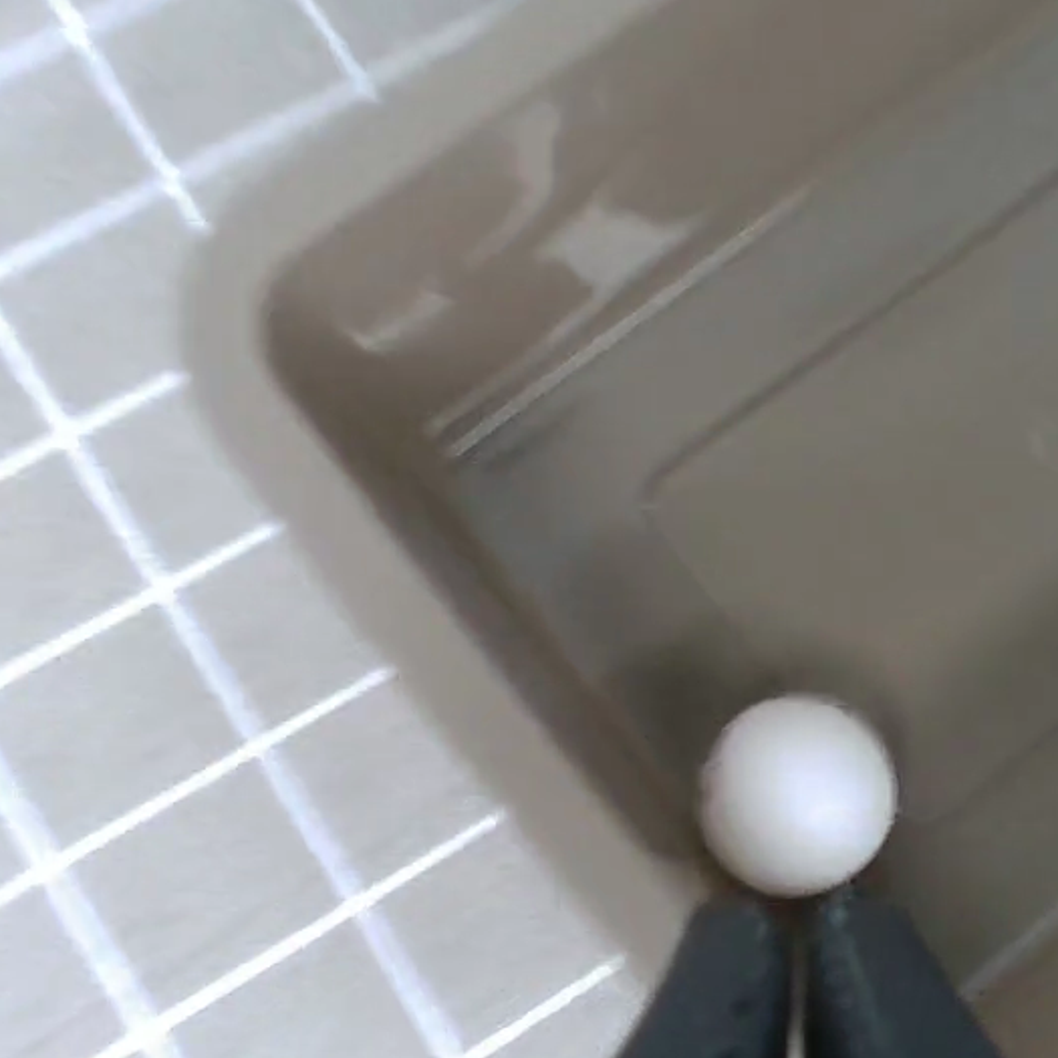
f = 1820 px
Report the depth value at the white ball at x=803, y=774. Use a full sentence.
The distance from the camera to the white ball at x=803, y=774 is 358 mm.
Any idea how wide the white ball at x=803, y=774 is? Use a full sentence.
To grasp the white ball at x=803, y=774, the gripper must open about 39 mm.
